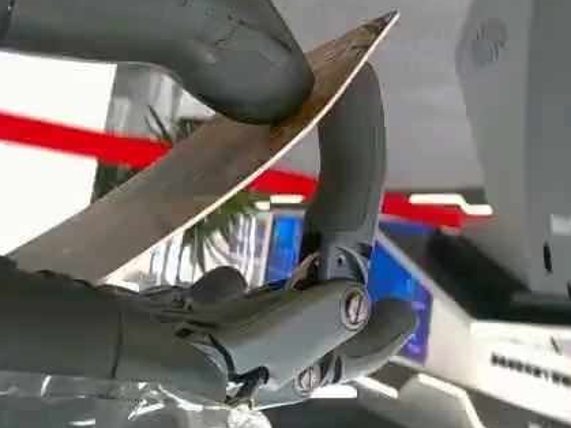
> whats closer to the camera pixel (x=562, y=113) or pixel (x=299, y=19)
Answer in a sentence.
Pixel (x=562, y=113) is in front.
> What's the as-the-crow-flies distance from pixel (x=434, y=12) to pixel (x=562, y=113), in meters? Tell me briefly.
1.313 meters
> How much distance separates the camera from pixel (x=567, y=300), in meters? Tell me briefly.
Close to 1.016 meters.
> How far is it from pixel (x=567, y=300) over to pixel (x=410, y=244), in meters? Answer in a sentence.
I get 0.284 meters.
